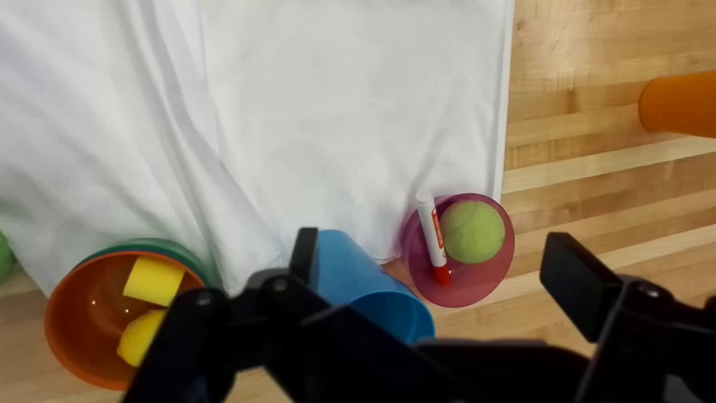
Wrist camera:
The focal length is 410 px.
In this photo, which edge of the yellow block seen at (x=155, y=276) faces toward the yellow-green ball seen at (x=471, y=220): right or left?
right
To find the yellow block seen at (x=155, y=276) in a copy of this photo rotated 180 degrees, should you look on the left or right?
right
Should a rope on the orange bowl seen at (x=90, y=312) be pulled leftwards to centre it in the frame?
no
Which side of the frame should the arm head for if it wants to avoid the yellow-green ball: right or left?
left
